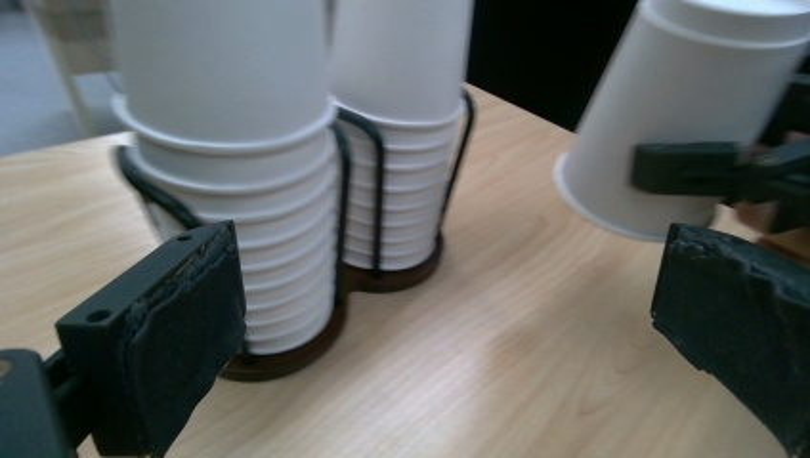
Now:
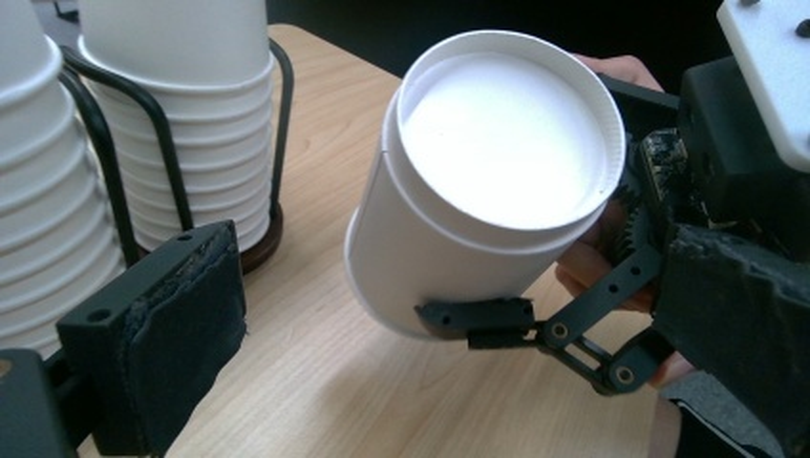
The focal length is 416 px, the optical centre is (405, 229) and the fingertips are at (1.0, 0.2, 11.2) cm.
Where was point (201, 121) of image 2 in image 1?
[407, 150]
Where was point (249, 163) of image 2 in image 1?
[433, 188]
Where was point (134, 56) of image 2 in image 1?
[369, 98]
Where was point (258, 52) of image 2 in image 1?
[456, 95]
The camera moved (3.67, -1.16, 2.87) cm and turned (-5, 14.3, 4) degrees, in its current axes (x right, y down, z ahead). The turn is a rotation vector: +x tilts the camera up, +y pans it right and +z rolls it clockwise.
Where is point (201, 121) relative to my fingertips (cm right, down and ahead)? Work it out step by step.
Match in image 1: (407, 150)
Lens distortion: small
Without the rotation = (407, 150) rotated by (5, -14.3, -4) degrees = (293, 112)
Parallax in x = 293 - 201 = 92 px
Pixels from centre = 293 - 405 = -112 px
Depth = (focal length * move right - pixels from centre * move ahead) / parallax = (416 * 3.67 - (-112) * 2.87) / 92 = (1526.72 - (-321.44)) / 92 = 1848.16 / 92 = 20.1 cm
Right of the camera = (x - centre x) * depth / focal length = (201 - 405) * 20.1 / 416 = -9.9 cm
Down from the camera = (y - centre y) * depth / focal length = (121 - 229) * 20.1 / 416 = -5.2 cm
From the fingertips = (right, down, depth) - fingertips = (-9.9, -5.2, 20.1) - (1.0, 0.2, 11.2) = (-10.9, -5.4, 8.9) cm
Between the fingers? no
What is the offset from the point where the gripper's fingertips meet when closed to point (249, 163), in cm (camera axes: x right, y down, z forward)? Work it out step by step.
Match in image 1: (433, 188)
Lens distortion: small
Without the rotation = (433, 188) rotated by (5, -14.3, -4) degrees = (324, 152)
Parallax in x = 324 - 249 = 75 px
Pixels from centre = 324 - 405 = -81 px
Depth = (focal length * move right - pixels from centre * move ahead) / parallax = (416 * 3.67 - (-81) * 2.87) / 75 = (1526.72 - (-232.47)) / 75 = 1759.19 / 75 = 23.5 cm
Right of the camera = (x - centre x) * depth / focal length = (249 - 405) * 23.5 / 416 = -8.8 cm
Down from the camera = (y - centre y) * depth / focal length = (163 - 229) * 23.5 / 416 = -3.7 cm
From the fingertips = (right, down, depth) - fingertips = (-8.8, -3.7, 23.5) - (1.0, 0.2, 11.2) = (-9.8, -3.9, 12.3) cm
Between the fingers? no
